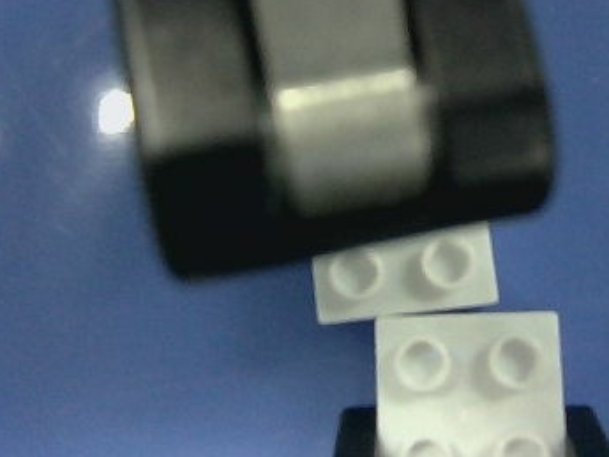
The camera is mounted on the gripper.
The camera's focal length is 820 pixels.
> What distance separates point (488, 431) from the camera?
14.1cm
> How far is point (588, 166) from me, looking through this camera?
16.0cm
> Tell me the distance from the camera to point (62, 339).
17.4cm
> How far does point (62, 339) sit from point (45, 59)?
6.0cm
> Which one is closer up, point (45, 59) or point (542, 300)?
point (542, 300)
> Give the 3D distance separating point (336, 232) and point (389, 366).
9.4cm
